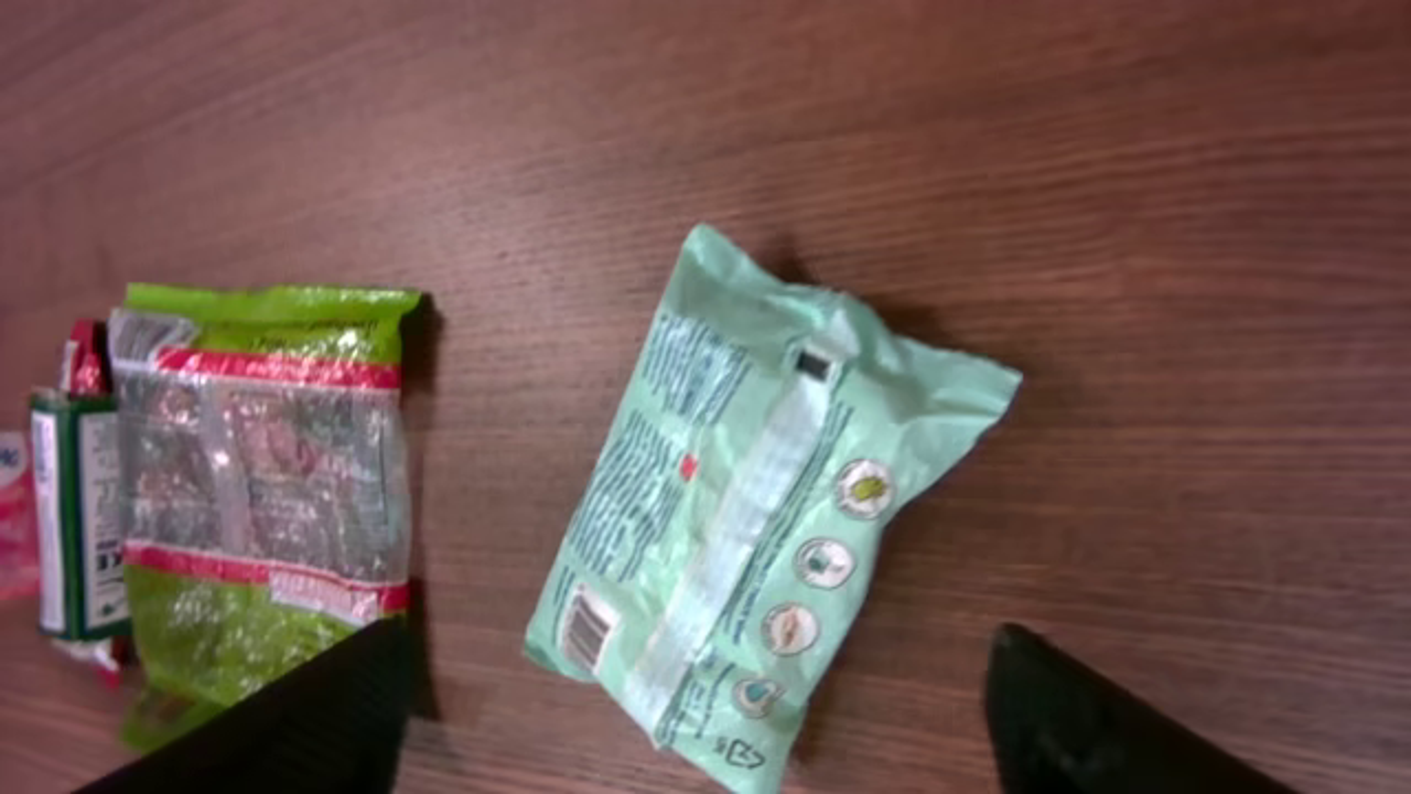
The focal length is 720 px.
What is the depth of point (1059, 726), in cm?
7.4
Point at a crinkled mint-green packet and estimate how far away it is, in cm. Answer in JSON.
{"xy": [801, 417], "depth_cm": 15.4}
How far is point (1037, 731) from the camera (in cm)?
7.9
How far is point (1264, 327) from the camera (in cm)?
14.5
